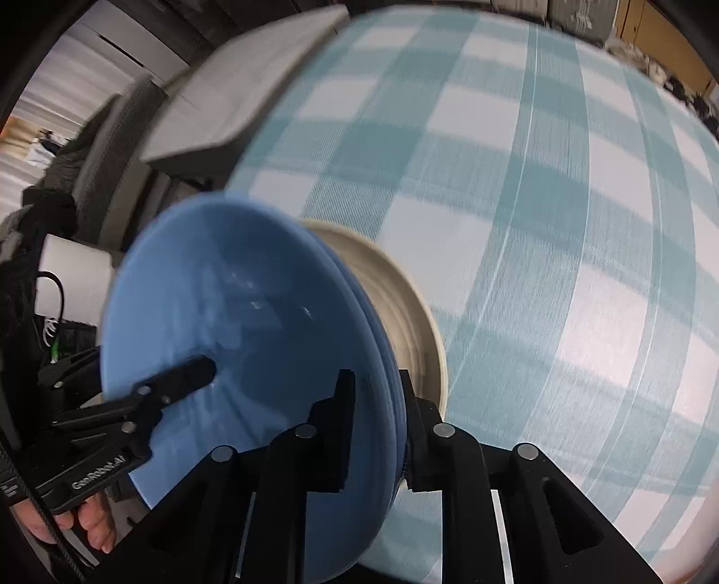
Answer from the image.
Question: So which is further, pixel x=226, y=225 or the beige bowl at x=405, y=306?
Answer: The farther one is the beige bowl at x=405, y=306.

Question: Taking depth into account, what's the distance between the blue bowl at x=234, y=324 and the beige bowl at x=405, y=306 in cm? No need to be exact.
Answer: Close to 11 cm.

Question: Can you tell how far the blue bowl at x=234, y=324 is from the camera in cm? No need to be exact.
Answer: Roughly 17 cm.

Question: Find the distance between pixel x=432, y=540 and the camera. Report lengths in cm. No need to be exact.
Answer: 17 cm, roughly.

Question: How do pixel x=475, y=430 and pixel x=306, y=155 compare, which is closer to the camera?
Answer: Should be pixel x=475, y=430.

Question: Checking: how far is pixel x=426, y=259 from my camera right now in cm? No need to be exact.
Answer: 20 cm from the camera.

